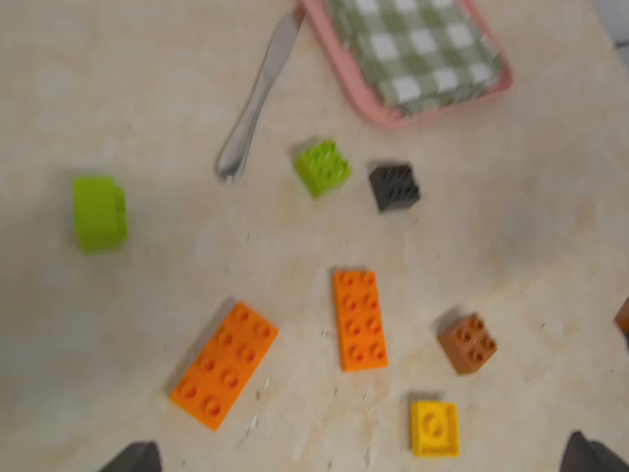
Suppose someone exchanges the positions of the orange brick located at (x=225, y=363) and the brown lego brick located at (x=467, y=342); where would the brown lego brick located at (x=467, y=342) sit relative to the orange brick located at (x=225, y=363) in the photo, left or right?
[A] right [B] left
B
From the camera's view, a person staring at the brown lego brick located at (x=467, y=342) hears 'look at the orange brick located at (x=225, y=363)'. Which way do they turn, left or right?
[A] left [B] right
A
